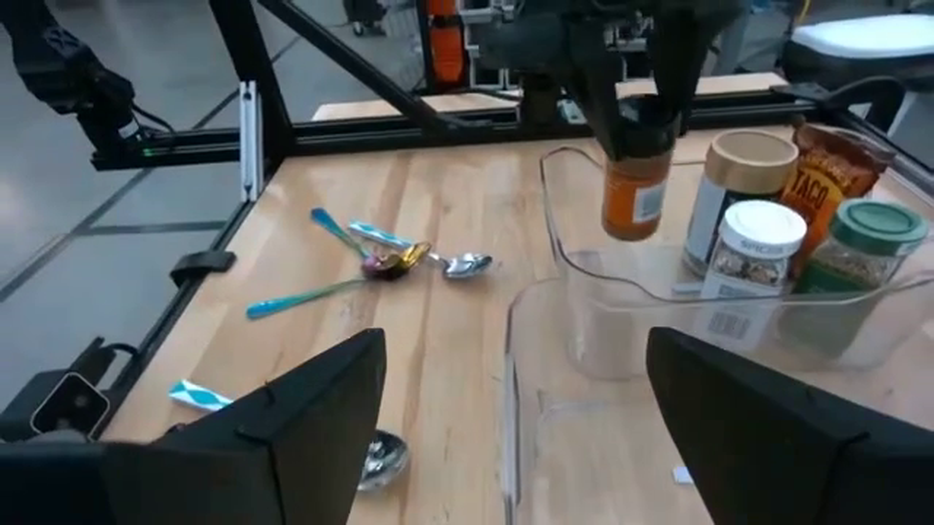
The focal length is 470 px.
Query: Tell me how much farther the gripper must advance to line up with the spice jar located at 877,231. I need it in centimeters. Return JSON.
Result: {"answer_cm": 16.4}
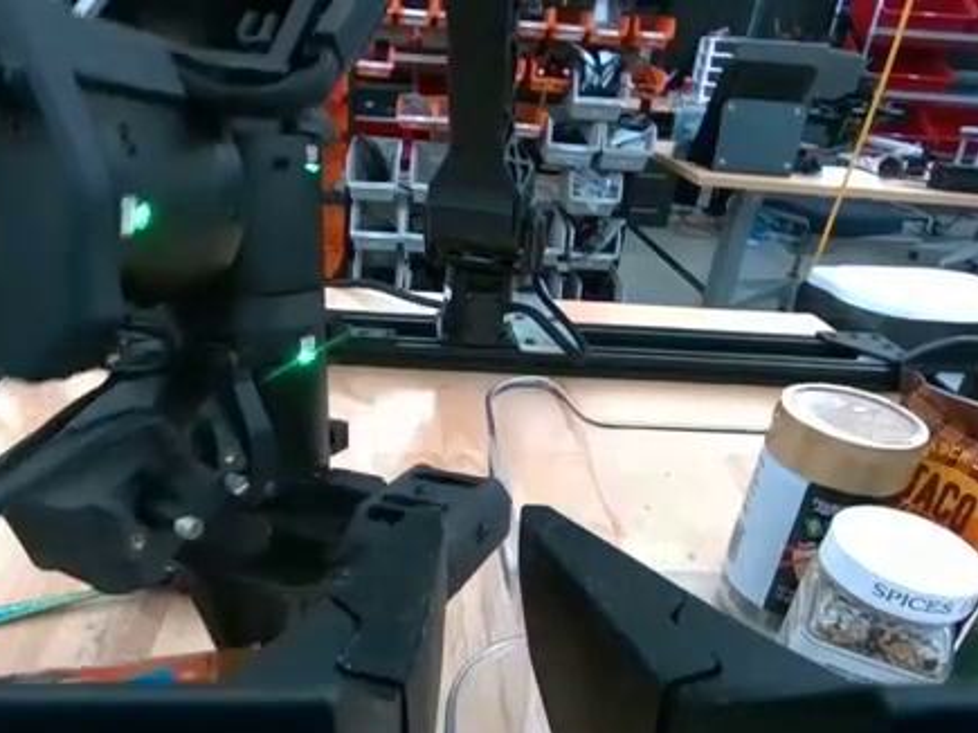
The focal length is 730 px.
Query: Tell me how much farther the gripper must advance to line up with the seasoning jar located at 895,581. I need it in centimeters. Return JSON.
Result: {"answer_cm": 9.5}
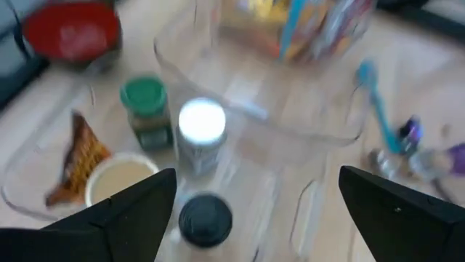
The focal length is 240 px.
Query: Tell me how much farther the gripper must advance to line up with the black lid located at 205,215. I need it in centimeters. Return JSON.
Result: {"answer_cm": 6.2}
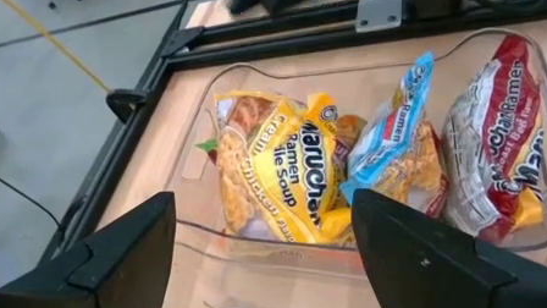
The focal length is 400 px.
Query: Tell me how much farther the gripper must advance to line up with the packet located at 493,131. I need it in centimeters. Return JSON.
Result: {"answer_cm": 13.6}
